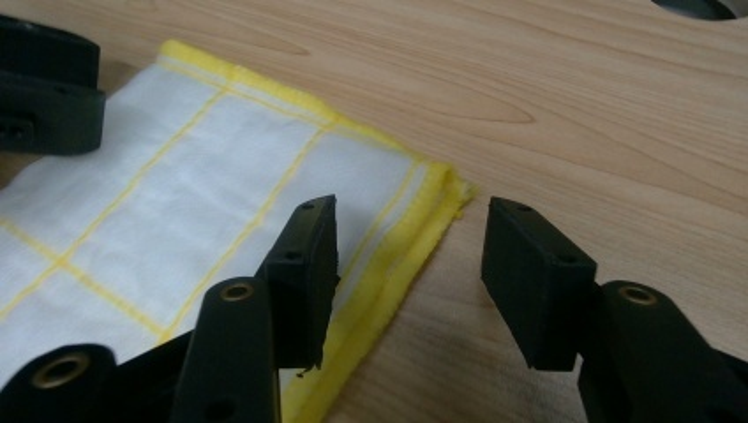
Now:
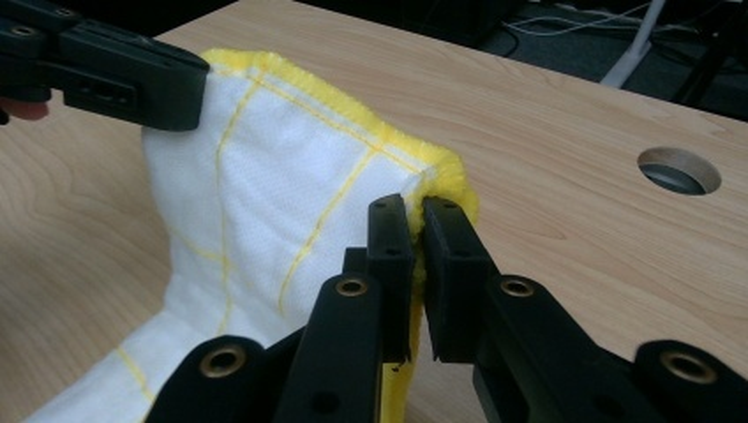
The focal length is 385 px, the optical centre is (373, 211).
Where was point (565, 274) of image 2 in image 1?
[538, 182]
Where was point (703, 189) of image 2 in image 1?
[731, 13]
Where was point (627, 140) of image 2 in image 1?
out of view
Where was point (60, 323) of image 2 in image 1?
out of view
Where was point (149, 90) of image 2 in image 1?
moved
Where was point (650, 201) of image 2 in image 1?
[662, 41]
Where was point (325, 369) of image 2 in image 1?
on the gripper
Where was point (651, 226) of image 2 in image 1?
[669, 80]
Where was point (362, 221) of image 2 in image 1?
moved
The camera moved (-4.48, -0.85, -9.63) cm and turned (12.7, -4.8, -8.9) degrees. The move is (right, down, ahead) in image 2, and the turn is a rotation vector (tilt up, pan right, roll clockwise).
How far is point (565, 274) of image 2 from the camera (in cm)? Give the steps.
Same point in image 1: (538, 182)
Lens distortion: small
With the camera's turn undone = (538, 182) rotated by (-12.7, 4.8, 8.9) degrees = (577, 298)
Shift in y = 298 − 274 = 24 px
Pixels from centre = 298 − 211 = 87 px
Depth = (focal length × move down − pixels from centre × move ahead) ÷ shift = (385 × (-0.85) − 87 × (-9.63)) ÷ 24 = (-327.25 − (-837.81)) ÷ 24 = 510.56 ÷ 24 = 21.3 cm
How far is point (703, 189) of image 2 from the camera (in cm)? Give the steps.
Same point in image 1: (731, 13)
Lens distortion: small
With the camera's turn undone = (731, 13) rotated by (-12.7, 4.8, 8.9) degrees = (788, 158)
Shift in x = 788 − 703 = 85 px
Pixels from centre = 788 − 373 = 415 px
Depth = (focal length × move right − pixels from centre × move ahead) ÷ shift = (385 × (-4.48) − 415 × (-9.63)) ÷ 85 = (-1724.8 − (-3996.45)) ÷ 85 = 2271.65 ÷ 85 = 26.7 cm
